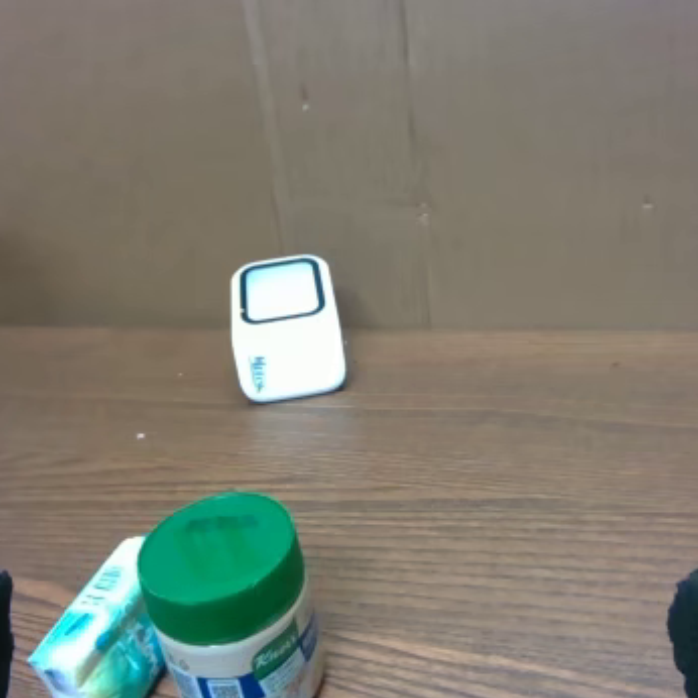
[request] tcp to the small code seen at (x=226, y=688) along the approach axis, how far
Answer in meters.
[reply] 0.108 meters
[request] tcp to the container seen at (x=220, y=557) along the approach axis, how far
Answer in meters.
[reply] 0.132 meters
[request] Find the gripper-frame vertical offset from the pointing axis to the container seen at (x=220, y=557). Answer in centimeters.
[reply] down 10.8 centimeters
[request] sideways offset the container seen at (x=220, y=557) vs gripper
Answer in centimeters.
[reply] left 5.7 centimeters
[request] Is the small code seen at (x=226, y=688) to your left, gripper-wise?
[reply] yes
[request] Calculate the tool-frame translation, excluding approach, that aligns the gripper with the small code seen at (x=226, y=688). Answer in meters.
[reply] left 0.054 meters, down 0.154 meters
